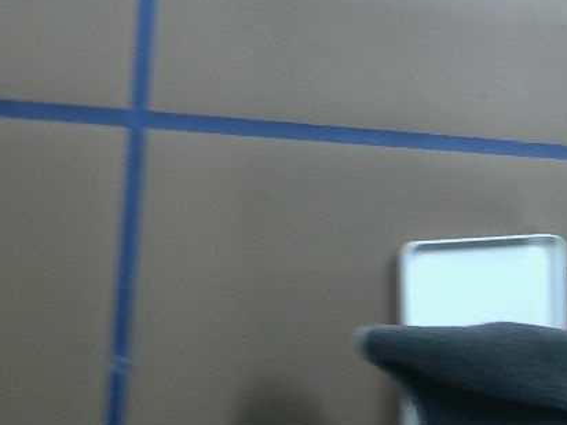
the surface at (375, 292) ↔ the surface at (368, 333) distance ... 0.078 m
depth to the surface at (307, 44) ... 0.374 m
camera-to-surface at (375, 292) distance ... 0.382 m
